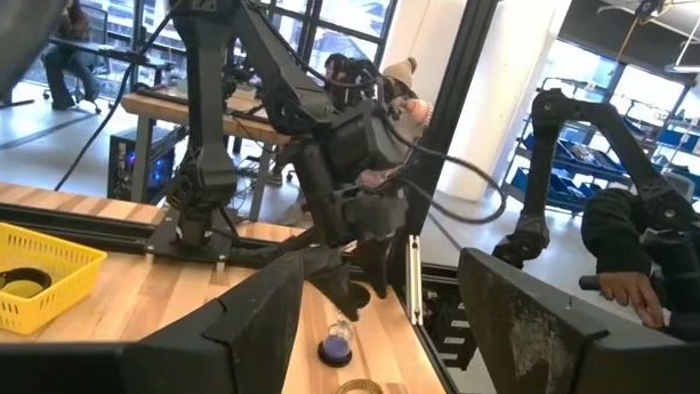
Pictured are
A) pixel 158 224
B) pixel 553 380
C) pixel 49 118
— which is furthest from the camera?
pixel 49 118

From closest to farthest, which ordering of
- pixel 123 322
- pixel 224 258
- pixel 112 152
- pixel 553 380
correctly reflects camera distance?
1. pixel 553 380
2. pixel 123 322
3. pixel 224 258
4. pixel 112 152

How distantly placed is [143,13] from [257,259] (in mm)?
4201

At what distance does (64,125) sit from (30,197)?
397.7cm

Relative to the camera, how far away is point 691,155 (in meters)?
4.218

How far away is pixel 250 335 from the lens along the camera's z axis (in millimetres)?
64

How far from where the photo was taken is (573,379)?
0.197ft

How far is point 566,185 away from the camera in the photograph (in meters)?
4.530

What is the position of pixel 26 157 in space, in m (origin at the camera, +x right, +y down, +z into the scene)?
(-2.519, -0.312, 2.864)

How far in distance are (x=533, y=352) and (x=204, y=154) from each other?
1.783ft

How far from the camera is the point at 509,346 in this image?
0.079 metres

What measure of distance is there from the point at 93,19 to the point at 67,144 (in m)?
1.358

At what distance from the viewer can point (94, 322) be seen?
17.21 inches

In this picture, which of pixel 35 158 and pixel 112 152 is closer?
pixel 112 152

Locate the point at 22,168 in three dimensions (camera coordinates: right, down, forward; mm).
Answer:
(-2381, -208, 2669)

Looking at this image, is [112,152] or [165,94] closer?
[165,94]

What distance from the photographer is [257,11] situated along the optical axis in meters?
0.479

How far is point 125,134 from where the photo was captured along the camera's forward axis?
2.392 metres

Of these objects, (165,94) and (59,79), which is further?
(59,79)

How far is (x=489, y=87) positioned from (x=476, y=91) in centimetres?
13.9

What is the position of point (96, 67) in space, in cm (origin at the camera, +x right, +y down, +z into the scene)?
(-272.5, -138.8, 395.4)

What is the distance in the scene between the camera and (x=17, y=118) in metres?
3.597

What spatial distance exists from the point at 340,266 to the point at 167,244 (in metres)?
0.346
